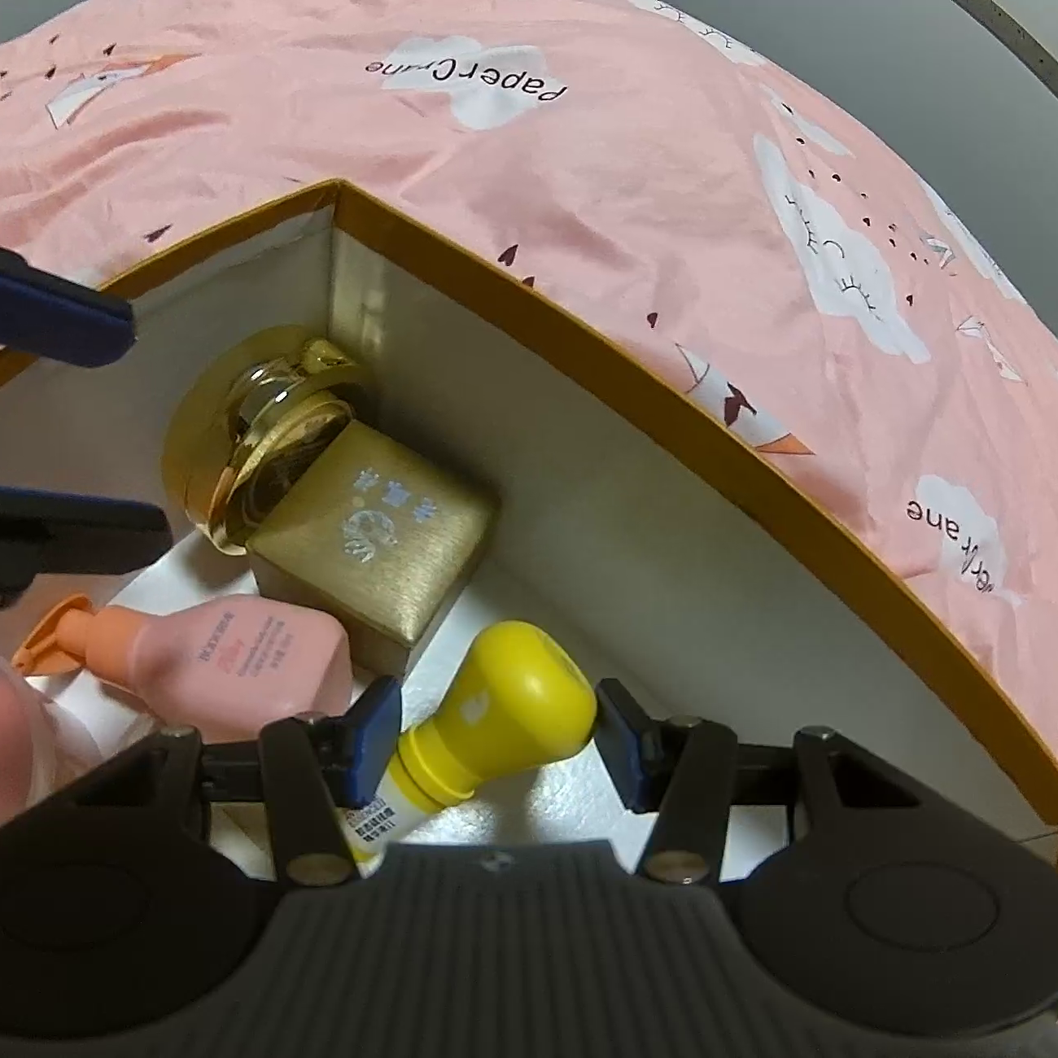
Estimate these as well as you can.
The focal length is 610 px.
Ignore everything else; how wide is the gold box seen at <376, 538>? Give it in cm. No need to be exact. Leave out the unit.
6
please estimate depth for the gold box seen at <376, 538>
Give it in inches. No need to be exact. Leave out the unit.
7
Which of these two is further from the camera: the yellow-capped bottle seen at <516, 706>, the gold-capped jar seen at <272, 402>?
gold-capped jar
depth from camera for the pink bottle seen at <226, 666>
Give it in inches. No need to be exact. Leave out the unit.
6
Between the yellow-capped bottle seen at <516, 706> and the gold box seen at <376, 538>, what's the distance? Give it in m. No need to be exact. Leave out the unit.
0.07
